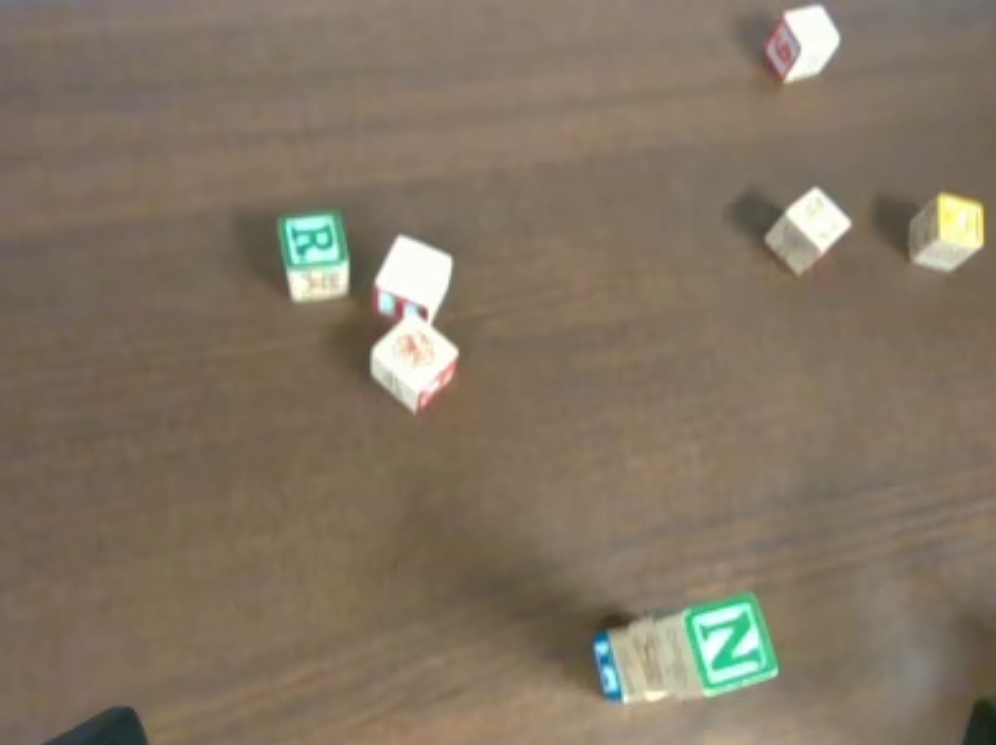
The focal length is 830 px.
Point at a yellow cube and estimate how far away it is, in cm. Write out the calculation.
Location: (946, 229)
Opposite edges: (946, 193), (946, 269)
Size in the image = 269 − 193 = 76 px
True size ≈ 4.6 cm
Distance = focal length × true size / size in the image = 830 × 4.6 / 76 = 50.2 cm
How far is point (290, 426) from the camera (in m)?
0.40
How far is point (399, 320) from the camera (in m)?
0.43
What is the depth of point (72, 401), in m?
0.38
